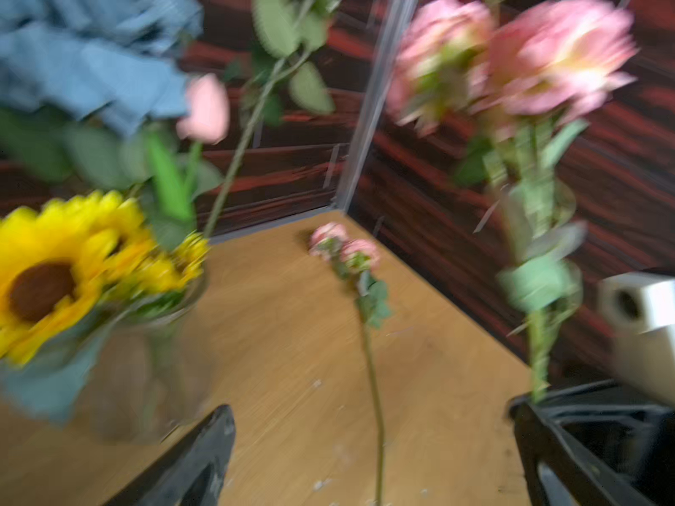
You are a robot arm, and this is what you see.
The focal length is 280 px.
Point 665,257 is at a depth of 38cm.
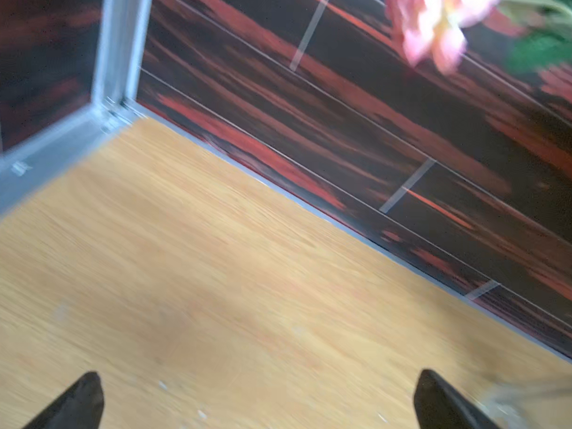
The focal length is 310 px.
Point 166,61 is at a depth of 43cm.
